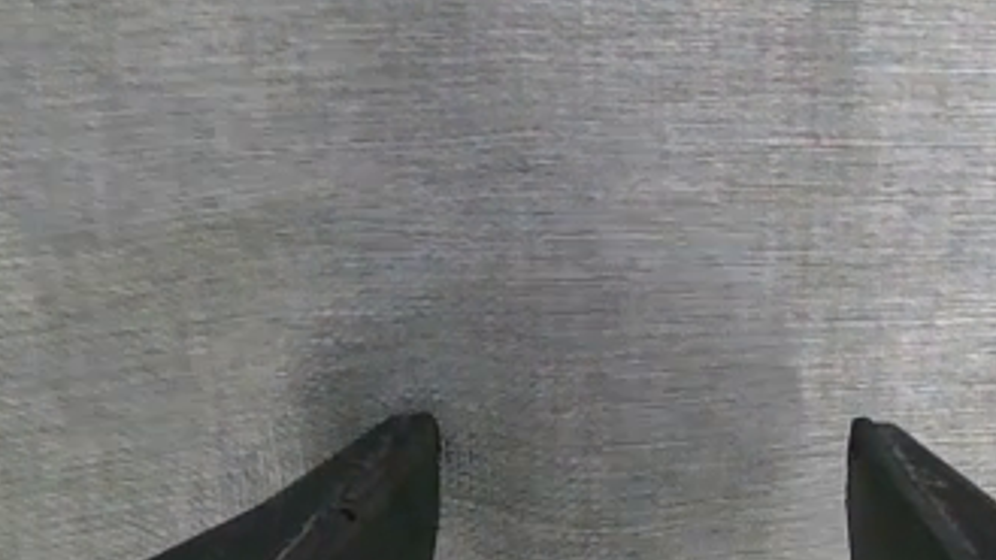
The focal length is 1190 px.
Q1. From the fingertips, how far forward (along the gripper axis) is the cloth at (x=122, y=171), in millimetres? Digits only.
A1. 19

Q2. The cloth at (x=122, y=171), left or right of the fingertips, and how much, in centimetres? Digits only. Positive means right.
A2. -6.0

